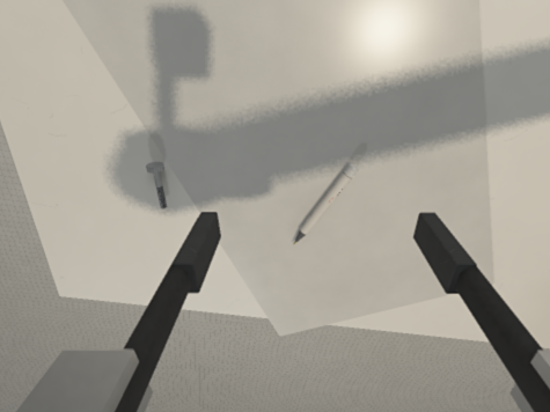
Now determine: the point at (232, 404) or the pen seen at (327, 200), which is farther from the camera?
point at (232, 404)
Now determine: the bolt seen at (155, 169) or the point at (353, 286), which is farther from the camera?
point at (353, 286)
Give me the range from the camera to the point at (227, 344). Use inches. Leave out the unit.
61.0
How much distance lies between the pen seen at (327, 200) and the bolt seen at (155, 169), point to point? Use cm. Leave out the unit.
15.6
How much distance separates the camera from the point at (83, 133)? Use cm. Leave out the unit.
25.4
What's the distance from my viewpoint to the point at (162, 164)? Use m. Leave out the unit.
0.257
